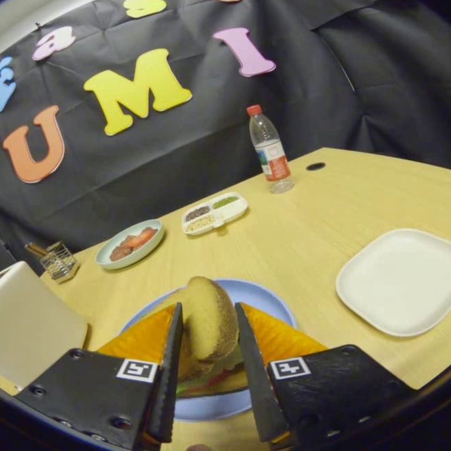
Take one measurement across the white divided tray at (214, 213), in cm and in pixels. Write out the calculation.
True size ≈ 16.7 cm
Opposite edges: (182, 227), (245, 199)
Apparent size = √((245 - 182)² + (227 - 199)²) = 69 px
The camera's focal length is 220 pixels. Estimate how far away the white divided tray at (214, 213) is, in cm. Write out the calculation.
Distance = focal length · true size / apparent size = 220 · 16.7 / 69 = 53.2 cm
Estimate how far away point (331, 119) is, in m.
0.773
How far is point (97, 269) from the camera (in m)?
0.482
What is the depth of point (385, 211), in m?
0.271
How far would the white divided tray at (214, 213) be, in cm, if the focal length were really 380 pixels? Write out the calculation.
Distance = focal length · true size / apparent size = 380 · 16.7 / 69 = 92.0 cm
